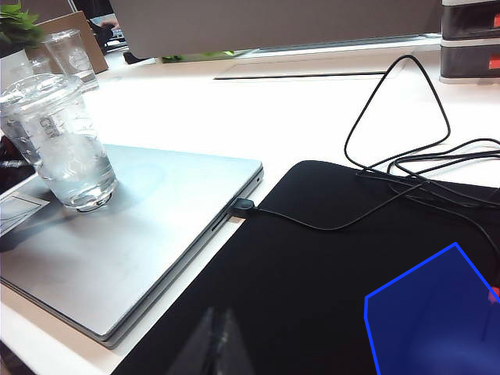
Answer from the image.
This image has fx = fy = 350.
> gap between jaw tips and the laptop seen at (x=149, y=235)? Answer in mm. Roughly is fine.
246
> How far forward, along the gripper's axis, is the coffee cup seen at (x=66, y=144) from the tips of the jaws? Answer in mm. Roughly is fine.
261
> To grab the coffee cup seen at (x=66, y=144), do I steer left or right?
left
